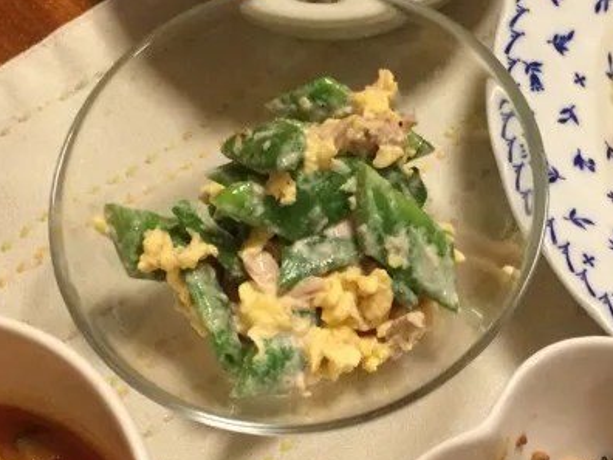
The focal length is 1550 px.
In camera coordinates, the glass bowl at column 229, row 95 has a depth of 20.5 inches.
